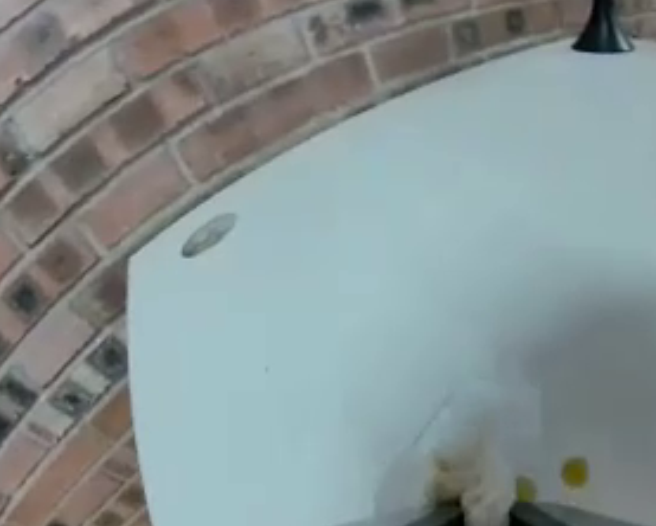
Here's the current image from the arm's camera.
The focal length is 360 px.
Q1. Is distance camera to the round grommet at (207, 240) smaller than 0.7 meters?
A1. yes

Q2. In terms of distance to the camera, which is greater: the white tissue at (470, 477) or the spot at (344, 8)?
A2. the spot at (344, 8)

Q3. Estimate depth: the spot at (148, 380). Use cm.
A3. 23.5 centimeters

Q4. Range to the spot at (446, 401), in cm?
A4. 13.0 centimeters

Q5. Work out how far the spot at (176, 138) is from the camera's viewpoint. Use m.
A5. 0.396 meters

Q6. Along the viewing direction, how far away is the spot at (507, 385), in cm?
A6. 12.3 centimeters

